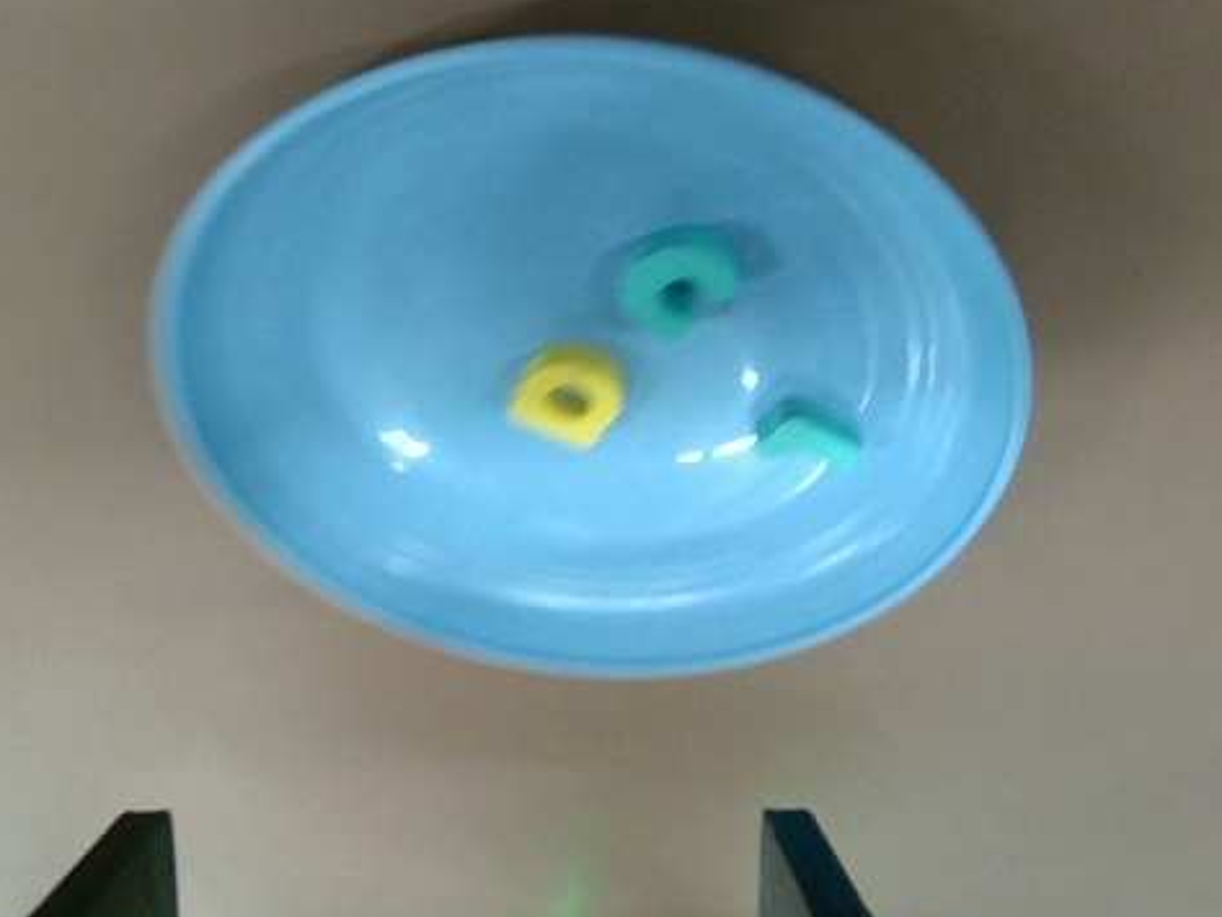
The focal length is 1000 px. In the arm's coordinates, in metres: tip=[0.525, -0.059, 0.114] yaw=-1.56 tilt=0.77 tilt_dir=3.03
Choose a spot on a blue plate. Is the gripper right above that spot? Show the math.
Blue plate: at (347, 342)
Going straight down, the gripper lands at: (541, 363)
Error right in the picture ~ -0.047 m
Error up in the picture ~ 0.001 m
Picture right, in the arm's axes = (cos(yaw), sin(yaw)) = (cos(-1.56), sin(-1.56)) = (0.011, -1.000)
Picture up, in the arm's axes = (-sin(yaw), cos(yaw)) = (1.000, 0.011)
Move = error right * picture right + error up * picture up = -0.047 * (0.011, -1.000) + 0.001 * (1.000, 0.011) = (0.000, 0.047) m
New position = tip + move = (0.525, -0.059) + (0.000, 0.047) = (0.525, -0.012) m
Length of the move = sqrt(0.000**2 + 0.047**2) = 0.047 m
Lined up (within 0.02 m)? 0.047 >= 0.02, so no
